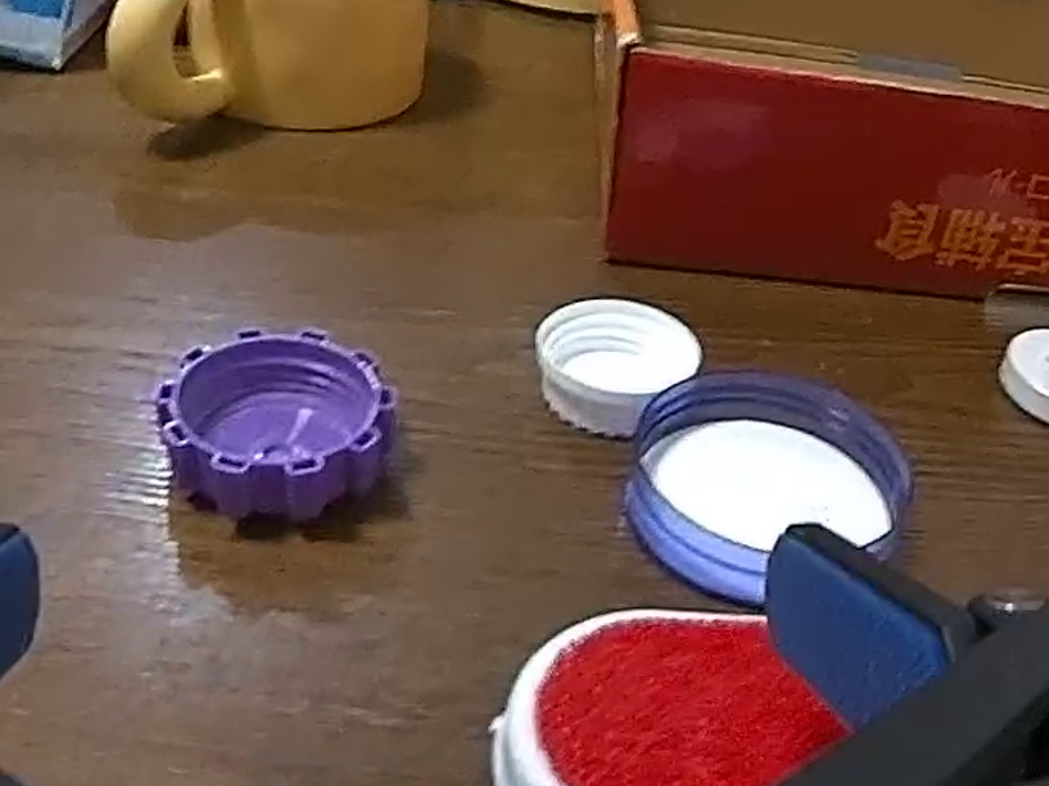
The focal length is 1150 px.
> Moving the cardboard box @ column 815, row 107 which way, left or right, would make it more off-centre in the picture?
right
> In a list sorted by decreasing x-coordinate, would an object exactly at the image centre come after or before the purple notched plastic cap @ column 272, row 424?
before
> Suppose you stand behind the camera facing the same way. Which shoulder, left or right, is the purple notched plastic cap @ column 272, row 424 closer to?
left
